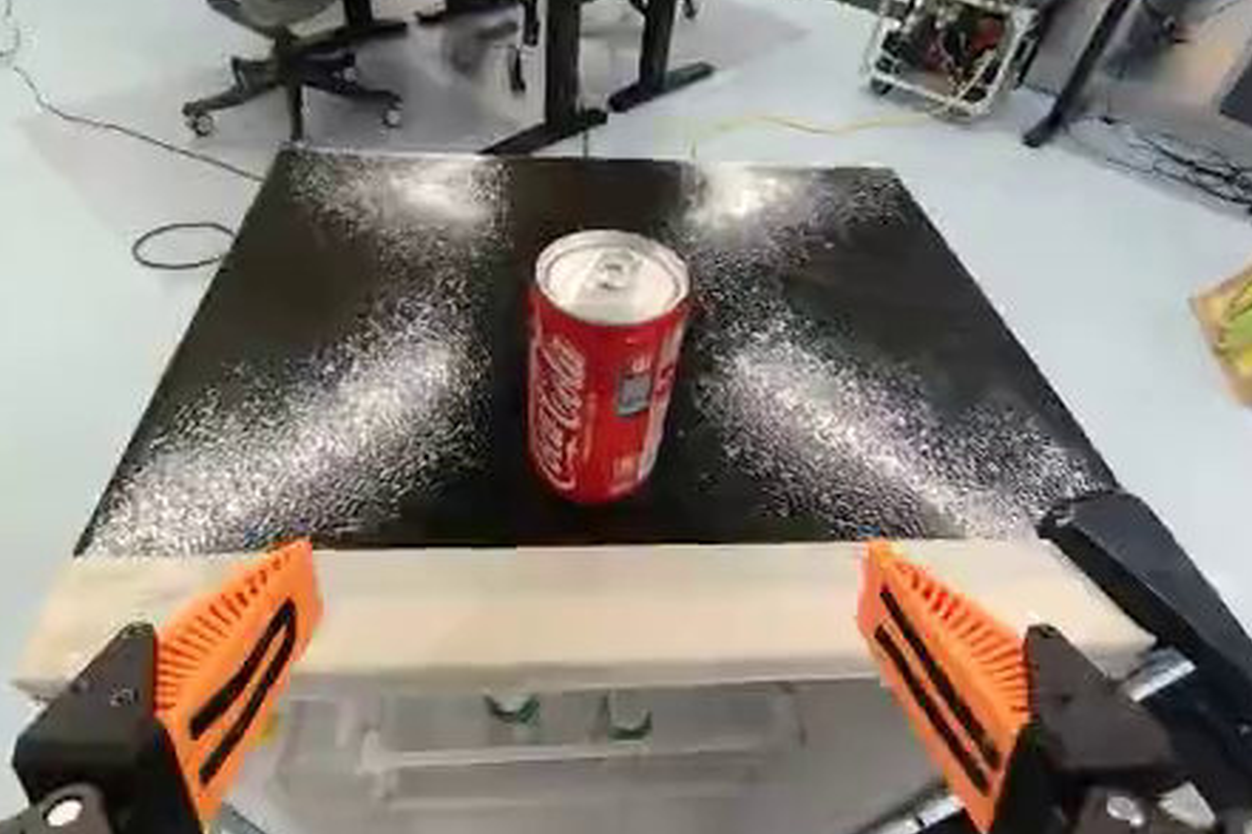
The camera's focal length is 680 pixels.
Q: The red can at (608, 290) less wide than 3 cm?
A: No.
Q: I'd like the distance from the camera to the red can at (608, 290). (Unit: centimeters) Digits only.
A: 23.9
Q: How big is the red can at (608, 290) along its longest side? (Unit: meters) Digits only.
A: 0.113
